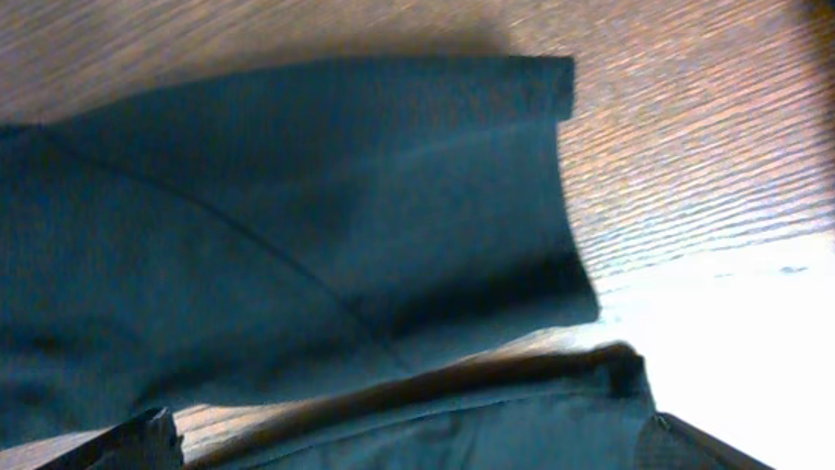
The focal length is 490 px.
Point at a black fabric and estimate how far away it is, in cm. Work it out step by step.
Position in the image: (272, 235)
Endpoints: (215, 79), (274, 401)
Size in pixels = √((274 − 215)² + (401 − 79)²) = 327 px
Real size ≈ 13.6 cm
Depth = focal length × real size / size in pixels = 490 × 13.6 / 327 = 20.4 cm
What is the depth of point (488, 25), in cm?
18.4
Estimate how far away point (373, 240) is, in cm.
19.9
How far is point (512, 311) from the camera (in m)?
0.20
